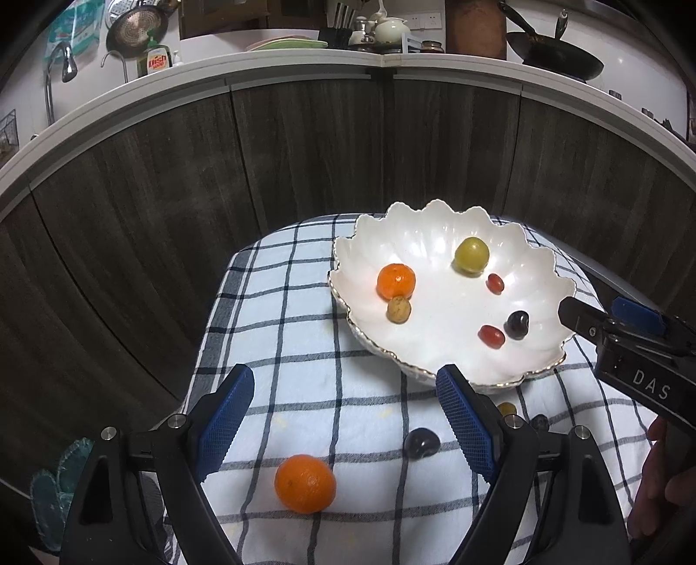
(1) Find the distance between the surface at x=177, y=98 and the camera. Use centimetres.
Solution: ~28.7 centimetres
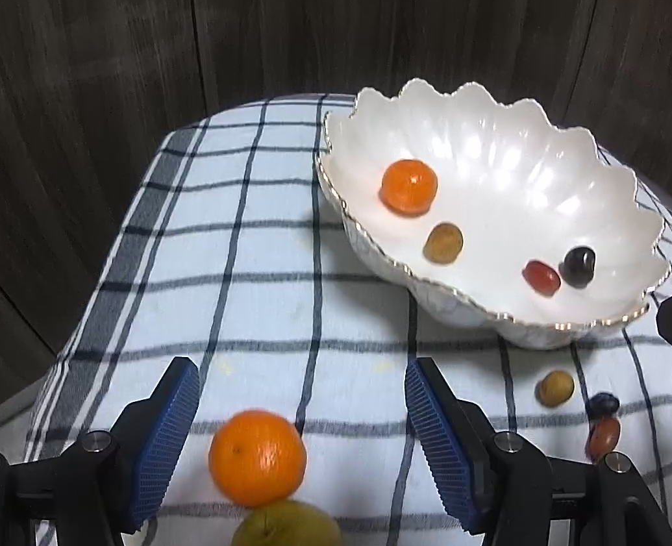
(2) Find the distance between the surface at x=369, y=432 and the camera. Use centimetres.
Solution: ~20.1 centimetres
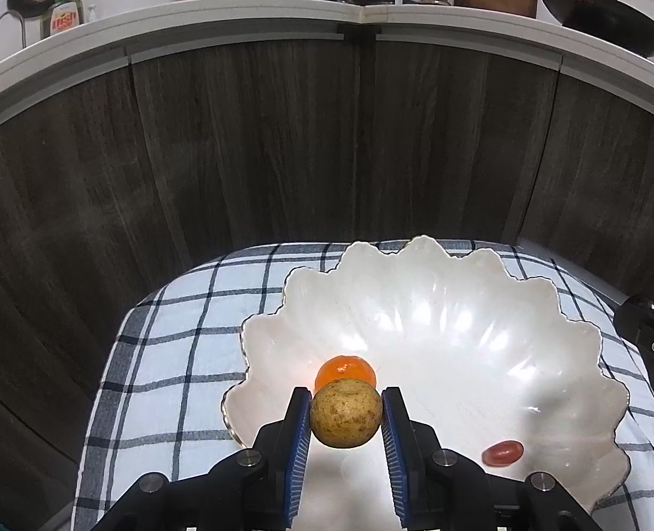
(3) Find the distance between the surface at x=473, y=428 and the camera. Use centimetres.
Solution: ~20.7 centimetres
